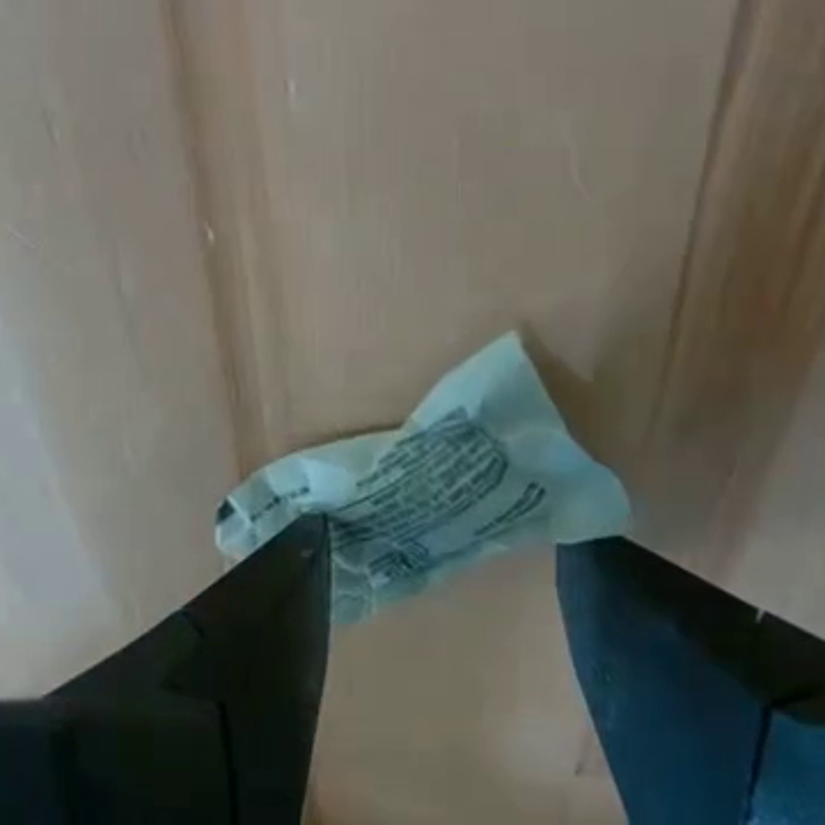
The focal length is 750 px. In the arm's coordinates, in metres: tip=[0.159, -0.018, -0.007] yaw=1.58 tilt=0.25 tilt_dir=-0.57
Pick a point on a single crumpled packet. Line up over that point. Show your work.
Single crumpled packet: at (420, 486)
Where the gripper would land: (448, 549)
Error right in the image ≈ -0.005 m
Error up in the image ≈ 0.013 m
Image right, in the arm's axes = (cos(yaw), sin(yaw)) = (cos(1.58), sin(1.58)) = (-0.009, 1.000)
Image up, in the arm's axes = (-sin(yaw), cos(yaw)) = (-1.000, -0.009)
Move = error right × image right + error up × image up = -0.005 × (-0.009, 1.000) + 0.013 × (-1.000, -0.009) = (-0.013, -0.005) m
New position = tip + move = (0.159, -0.018) + (-0.013, -0.005) = (0.146, -0.023) m
Distance to move = √((-0.013)² + (-0.005)²) = 0.014 m
Lined up before the move (within 0.02 m)? 0.014 < 0.02, so yes
